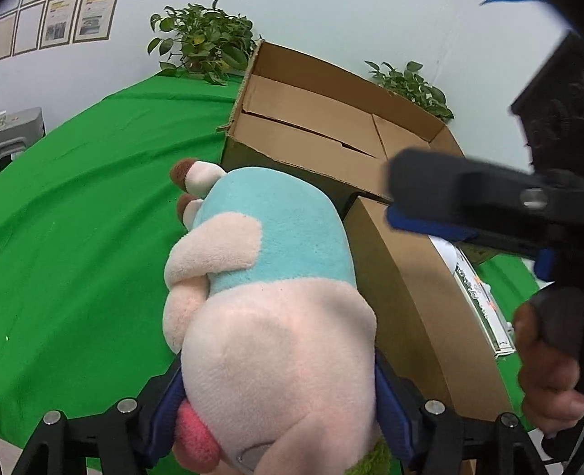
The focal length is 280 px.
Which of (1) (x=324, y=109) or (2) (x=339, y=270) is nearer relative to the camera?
(2) (x=339, y=270)

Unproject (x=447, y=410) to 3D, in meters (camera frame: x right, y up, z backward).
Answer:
(0.050, -0.052, -0.064)

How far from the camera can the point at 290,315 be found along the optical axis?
0.290 ft

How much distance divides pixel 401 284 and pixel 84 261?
9.42 inches

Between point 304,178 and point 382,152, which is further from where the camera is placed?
point 382,152

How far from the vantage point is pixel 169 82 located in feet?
2.256

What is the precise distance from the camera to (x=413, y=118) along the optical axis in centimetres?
53.5

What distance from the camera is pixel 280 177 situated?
0.446 feet

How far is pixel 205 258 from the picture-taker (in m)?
0.104

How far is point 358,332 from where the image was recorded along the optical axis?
96 mm

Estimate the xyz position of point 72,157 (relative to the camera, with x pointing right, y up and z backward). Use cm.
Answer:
(-27.9, 11.5, -26.5)

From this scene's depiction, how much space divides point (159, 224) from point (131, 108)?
0.387 meters

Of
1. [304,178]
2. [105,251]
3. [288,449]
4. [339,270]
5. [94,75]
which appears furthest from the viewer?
[94,75]

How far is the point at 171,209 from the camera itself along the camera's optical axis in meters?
0.248

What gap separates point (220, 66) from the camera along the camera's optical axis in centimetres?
82.3

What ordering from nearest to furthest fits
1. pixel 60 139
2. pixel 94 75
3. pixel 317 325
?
pixel 317 325
pixel 60 139
pixel 94 75

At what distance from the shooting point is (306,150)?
1.187ft

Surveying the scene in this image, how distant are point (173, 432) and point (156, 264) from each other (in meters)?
0.154

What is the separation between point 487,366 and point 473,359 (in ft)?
0.046

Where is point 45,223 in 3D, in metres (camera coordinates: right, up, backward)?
(-0.226, 0.022, -0.181)

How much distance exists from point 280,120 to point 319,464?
40.0 cm

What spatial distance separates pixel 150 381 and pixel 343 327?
71 millimetres

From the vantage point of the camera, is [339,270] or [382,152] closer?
[339,270]
